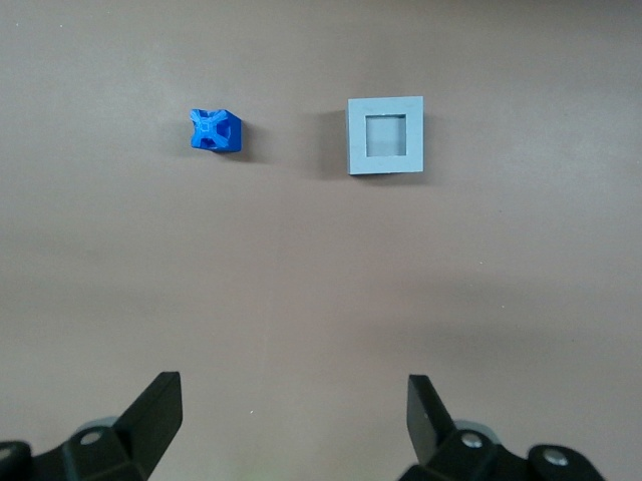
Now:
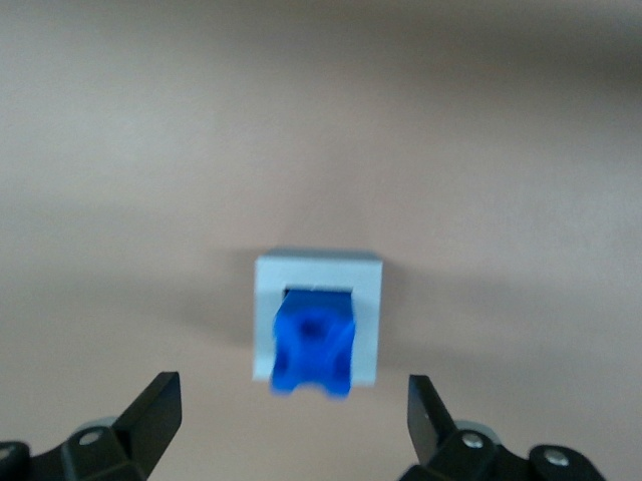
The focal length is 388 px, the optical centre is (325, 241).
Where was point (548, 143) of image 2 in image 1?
[523, 24]
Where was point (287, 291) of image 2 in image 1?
[367, 117]
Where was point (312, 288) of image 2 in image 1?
[381, 116]
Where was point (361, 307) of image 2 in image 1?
[411, 125]
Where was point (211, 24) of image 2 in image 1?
out of view
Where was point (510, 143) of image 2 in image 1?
[497, 26]
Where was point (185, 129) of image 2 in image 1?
[279, 31]
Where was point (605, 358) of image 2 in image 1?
[566, 171]
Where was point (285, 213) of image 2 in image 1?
[350, 85]
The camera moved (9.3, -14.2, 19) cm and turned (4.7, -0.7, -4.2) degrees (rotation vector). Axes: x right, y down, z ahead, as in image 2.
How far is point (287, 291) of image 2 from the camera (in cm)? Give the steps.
Same point in image 1: (367, 117)
Lens distortion: small
With the camera's turn undone = (367, 117) rotated by (-4.7, 0.7, 4.2) degrees = (378, 155)
Shift in y = 155 − 291 = -136 px
Pixels from centre = 155 − 241 = -86 px
Depth = (focal length × move down − pixels from centre × move ahead) / shift = (388 × (-14.2) − (-86) × 19) / (-136) = (-5509.6 − (-1634)) / (-136) = -3875.6 / (-136) = 28.5 cm
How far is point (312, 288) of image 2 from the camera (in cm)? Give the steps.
Same point in image 1: (381, 116)
Lens distortion: small
With the camera's turn undone = (381, 116) rotated by (-4.7, 0.7, 4.2) degrees = (392, 155)
Shift in y = 155 − 288 = -133 px
Pixels from centre = 155 − 241 = -86 px
Depth = (focal length × move down − pixels from centre × move ahead) / shift = (388 × (-14.2) − (-86) × 19) / (-133) = (-5509.6 − (-1634)) / (-133) = -3875.6 / (-133) = 29.1 cm
